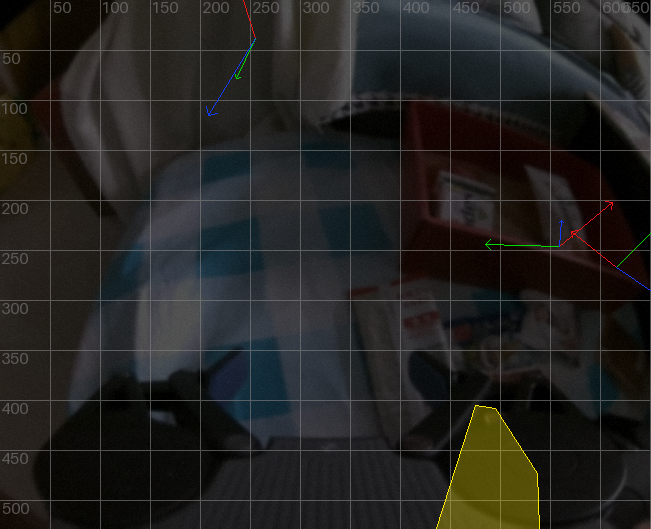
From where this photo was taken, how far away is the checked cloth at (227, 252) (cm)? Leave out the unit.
24.4
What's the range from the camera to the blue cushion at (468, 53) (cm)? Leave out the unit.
23.6
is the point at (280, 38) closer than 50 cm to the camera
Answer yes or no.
Yes
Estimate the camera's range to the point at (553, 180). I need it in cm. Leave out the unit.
26.2
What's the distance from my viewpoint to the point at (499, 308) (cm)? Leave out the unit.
23.6
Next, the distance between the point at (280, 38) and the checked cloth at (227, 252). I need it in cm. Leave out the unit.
19.8
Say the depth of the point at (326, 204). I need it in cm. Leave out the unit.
27.6
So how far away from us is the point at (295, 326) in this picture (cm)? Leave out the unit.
22.0
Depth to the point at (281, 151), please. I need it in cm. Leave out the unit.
30.9
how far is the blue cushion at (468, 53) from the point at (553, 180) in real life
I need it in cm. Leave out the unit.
17.5
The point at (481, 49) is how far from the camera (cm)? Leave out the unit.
23.5
